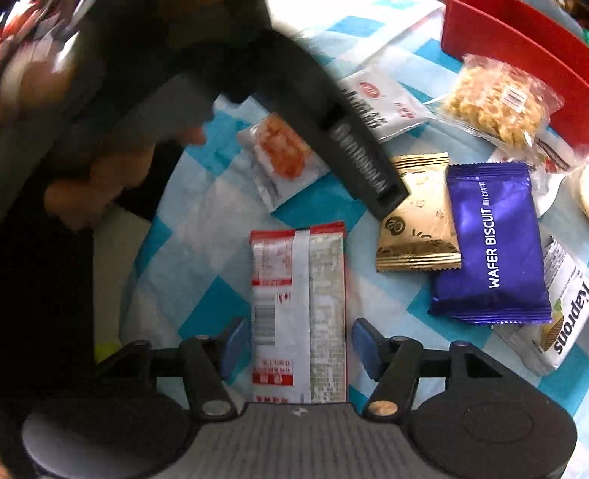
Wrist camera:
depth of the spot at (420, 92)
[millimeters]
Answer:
Somewhere near 225 mm.
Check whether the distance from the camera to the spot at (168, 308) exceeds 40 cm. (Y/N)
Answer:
N
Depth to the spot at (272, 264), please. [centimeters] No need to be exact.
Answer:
I'd estimate 18 cm.
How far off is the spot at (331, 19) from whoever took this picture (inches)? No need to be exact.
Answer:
That's 12 in.
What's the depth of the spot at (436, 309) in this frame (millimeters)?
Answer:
About 153 mm.
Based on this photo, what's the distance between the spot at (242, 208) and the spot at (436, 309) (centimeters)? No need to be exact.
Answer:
Estimated: 16 cm.
